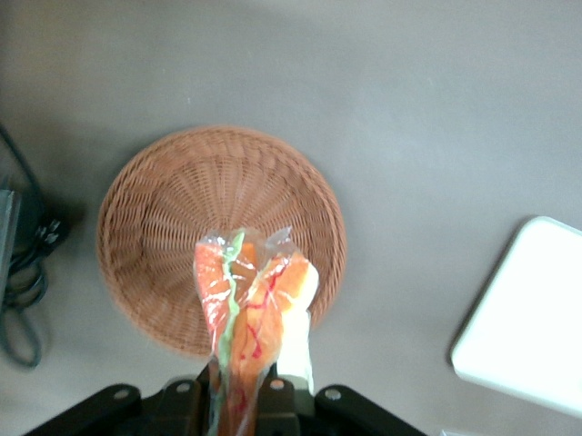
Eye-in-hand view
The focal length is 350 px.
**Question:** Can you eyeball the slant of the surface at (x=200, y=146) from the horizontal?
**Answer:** 54 degrees.

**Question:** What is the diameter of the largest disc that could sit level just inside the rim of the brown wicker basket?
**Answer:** 26.7 cm.

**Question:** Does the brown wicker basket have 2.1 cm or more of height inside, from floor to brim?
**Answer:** Yes.

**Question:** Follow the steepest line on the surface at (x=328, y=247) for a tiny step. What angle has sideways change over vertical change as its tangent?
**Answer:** 31 degrees.

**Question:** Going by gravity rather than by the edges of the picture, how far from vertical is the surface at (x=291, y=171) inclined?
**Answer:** 28 degrees.

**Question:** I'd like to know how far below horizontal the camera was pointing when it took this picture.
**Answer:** 75 degrees.

